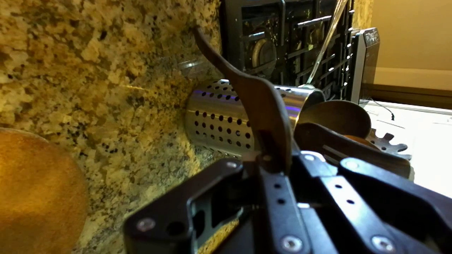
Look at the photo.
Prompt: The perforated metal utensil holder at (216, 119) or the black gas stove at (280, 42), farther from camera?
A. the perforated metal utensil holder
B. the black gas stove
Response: B. the black gas stove

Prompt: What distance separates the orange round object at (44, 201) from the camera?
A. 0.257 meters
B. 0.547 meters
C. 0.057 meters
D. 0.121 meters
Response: A. 0.257 meters

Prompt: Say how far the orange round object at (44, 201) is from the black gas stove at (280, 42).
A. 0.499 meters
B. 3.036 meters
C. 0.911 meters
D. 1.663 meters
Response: A. 0.499 meters

